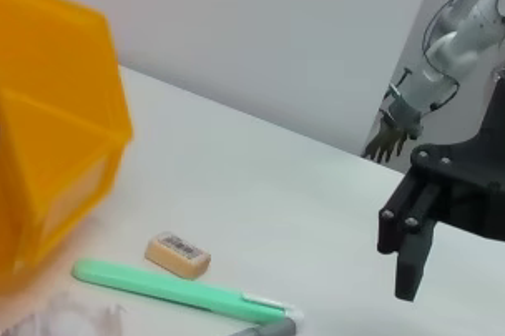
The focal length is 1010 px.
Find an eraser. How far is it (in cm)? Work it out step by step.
Pixel: (170, 252)
Edge pixels: (149, 241), (204, 269)
Size in the image = sqrt((204 - 149)**2 + (269 - 241)**2) = 62 px
Real size ~ 3.5 cm
Depth = focal length * real size / size in the image = 1010 * 3.5 / 62 = 57.0 cm
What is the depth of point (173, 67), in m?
0.900
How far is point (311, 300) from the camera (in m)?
0.603
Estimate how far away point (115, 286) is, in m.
0.537
